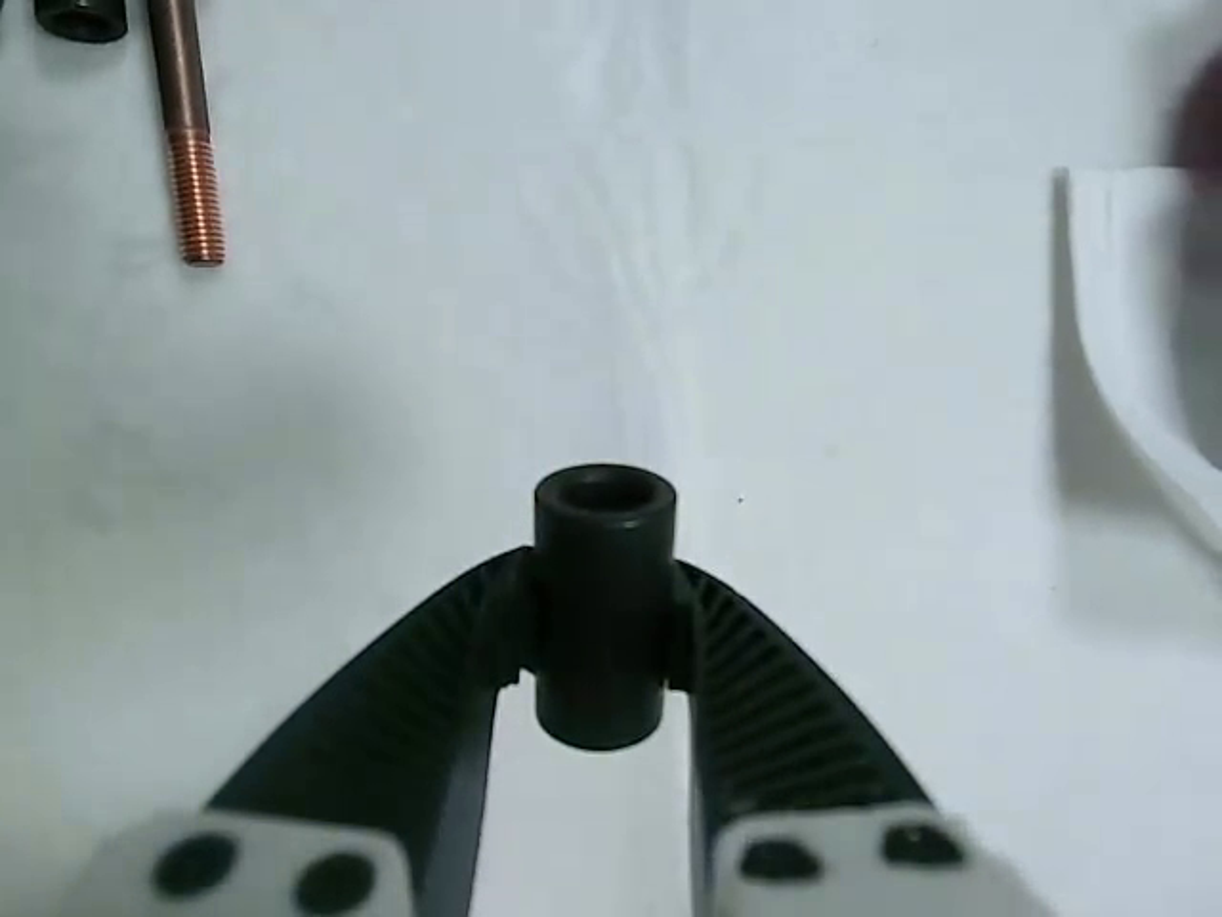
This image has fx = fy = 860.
### the depth at the black sleeve? Round it.
The black sleeve appears at a camera distance of 0.12 m.

### What is the longest measurement of the black sleeve? Round it.
Taking its longest dimension, the black sleeve measures about 0.04 m.

### Can I get the width of the black sleeve? Round it.
The span of the black sleeve from edge to edge is 0.02 m.

